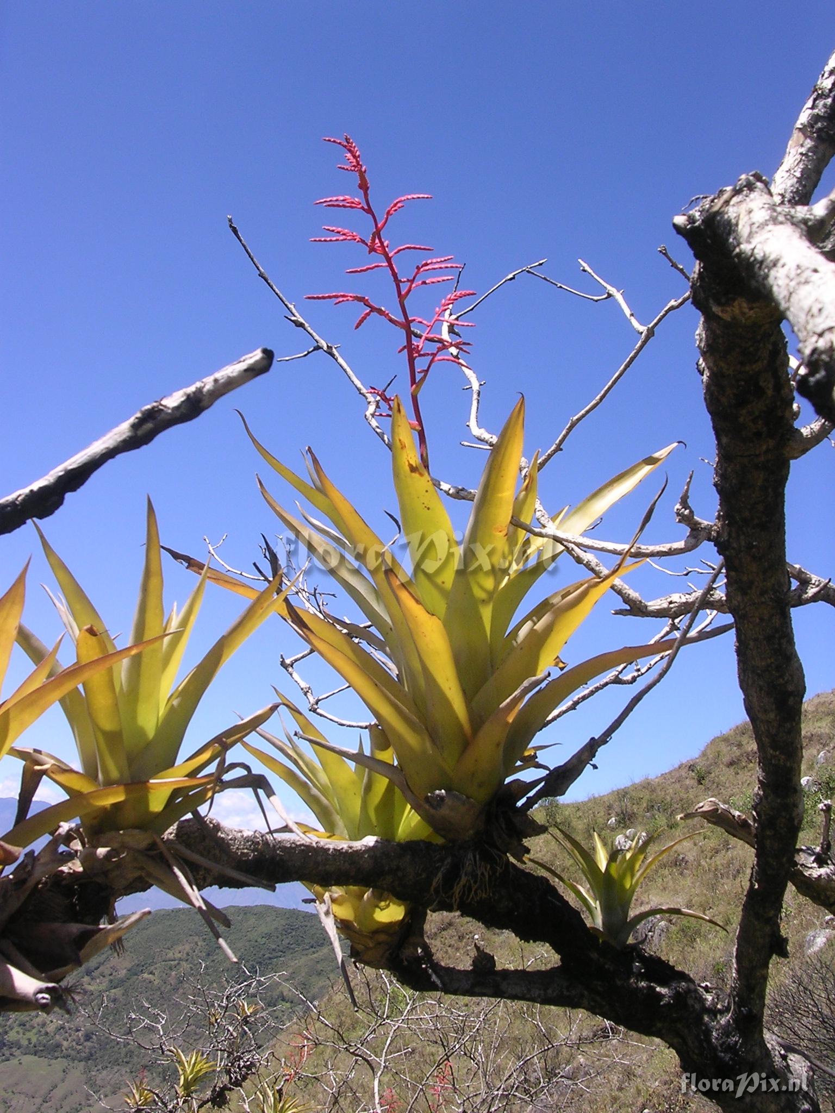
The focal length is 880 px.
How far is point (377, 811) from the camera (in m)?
1.04
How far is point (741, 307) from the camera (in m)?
0.69
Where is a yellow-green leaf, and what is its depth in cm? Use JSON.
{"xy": [150, 659], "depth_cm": 86.2}
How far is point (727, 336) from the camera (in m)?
0.73
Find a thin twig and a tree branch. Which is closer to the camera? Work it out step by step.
Thin twig: at (593, 745), depth ~ 91.3 cm
Tree branch: at (754, 523), depth ~ 81.4 cm
Comparison: 81.4 < 91.3
Closer: tree branch
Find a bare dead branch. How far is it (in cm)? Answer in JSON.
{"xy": [317, 341], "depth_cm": 124.6}
